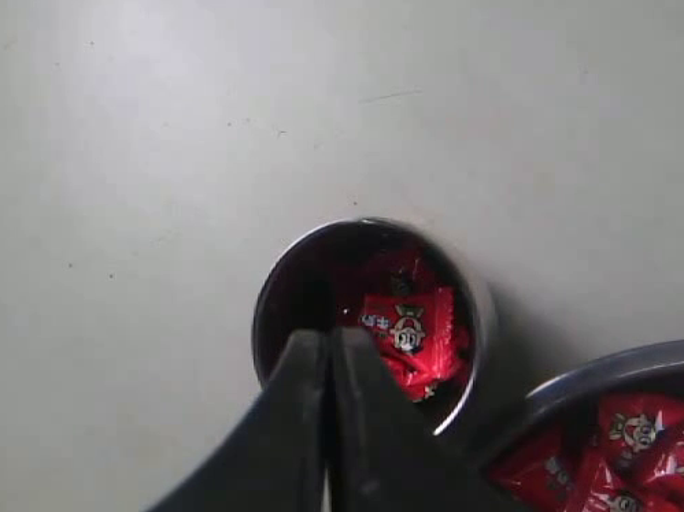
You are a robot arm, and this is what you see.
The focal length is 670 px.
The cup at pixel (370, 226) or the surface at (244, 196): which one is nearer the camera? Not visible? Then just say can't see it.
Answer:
The cup at pixel (370, 226)
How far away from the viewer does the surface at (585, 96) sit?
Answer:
256 millimeters
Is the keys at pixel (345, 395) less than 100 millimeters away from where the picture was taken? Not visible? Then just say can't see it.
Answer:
can't see it
